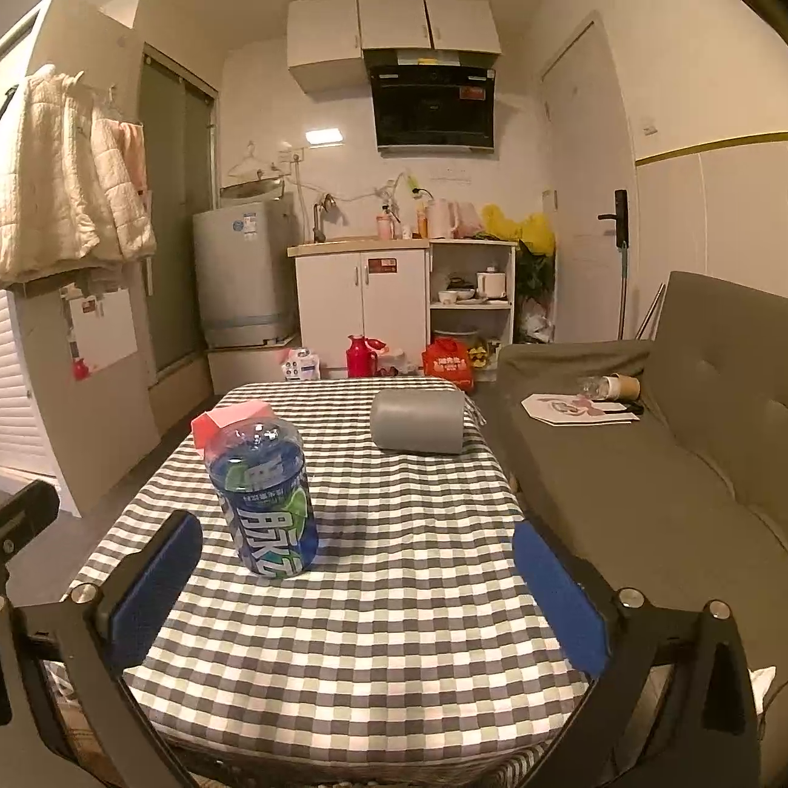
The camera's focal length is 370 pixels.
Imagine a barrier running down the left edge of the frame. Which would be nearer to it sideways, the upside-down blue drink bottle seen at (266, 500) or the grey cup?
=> the upside-down blue drink bottle
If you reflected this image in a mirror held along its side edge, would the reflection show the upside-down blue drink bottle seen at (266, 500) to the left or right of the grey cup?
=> right
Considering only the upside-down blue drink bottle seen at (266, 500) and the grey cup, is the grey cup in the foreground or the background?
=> the background
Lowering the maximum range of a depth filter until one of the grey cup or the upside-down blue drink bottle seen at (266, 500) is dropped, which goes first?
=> the grey cup
